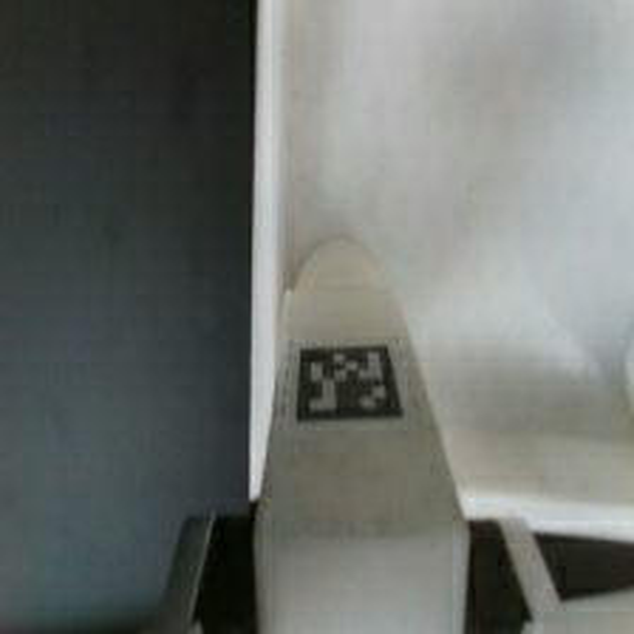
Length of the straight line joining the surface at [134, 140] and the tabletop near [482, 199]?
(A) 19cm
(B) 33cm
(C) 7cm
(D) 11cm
(D)
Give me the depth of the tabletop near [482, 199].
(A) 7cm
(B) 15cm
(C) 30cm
(B)
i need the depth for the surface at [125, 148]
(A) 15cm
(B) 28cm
(A)
